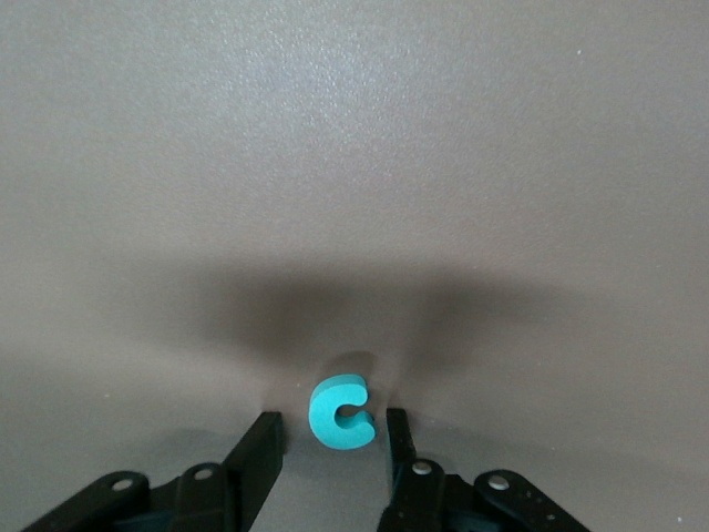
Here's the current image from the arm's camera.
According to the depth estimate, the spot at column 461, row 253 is 14.5 centimeters from the camera.
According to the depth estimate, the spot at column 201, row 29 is 12.8 centimeters from the camera.
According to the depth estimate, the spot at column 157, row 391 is 14.8 centimeters from the camera.
